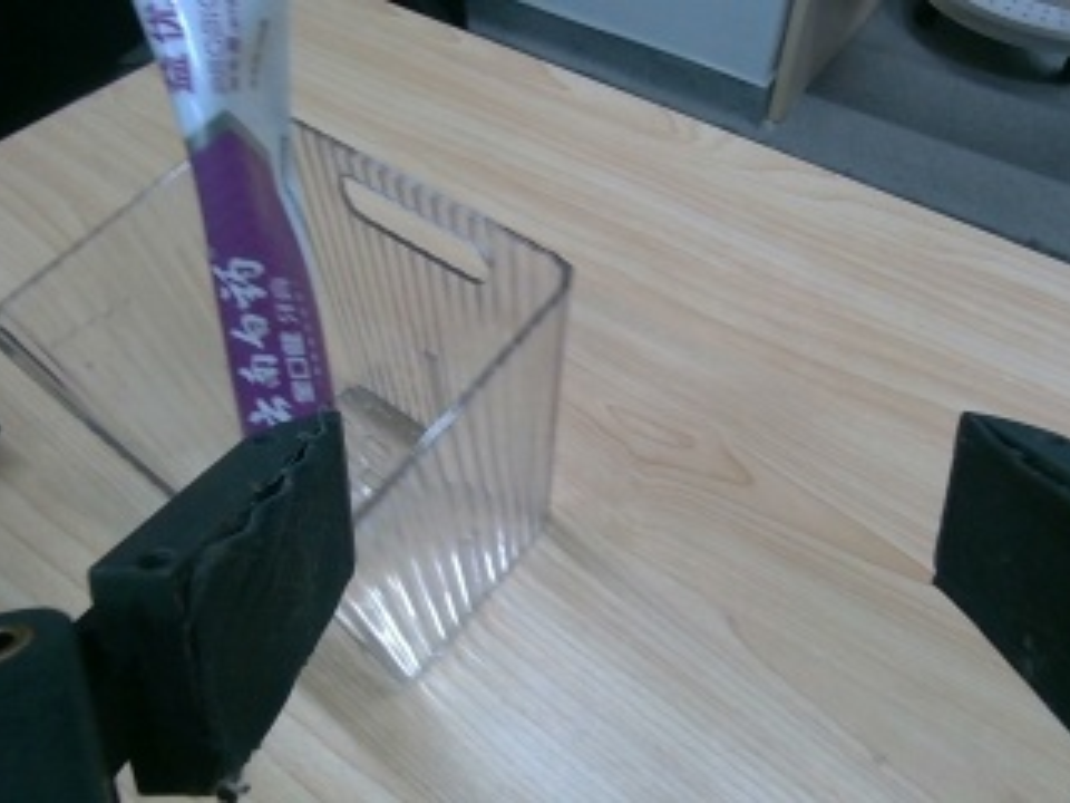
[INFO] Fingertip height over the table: 0.14 m
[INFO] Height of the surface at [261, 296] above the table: 0.10 m
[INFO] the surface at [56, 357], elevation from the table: 0.09 m
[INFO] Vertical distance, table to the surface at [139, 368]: 0.07 m
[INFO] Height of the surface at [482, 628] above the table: 0.00 m
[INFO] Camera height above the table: 0.23 m
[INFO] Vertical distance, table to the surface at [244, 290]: 0.10 m
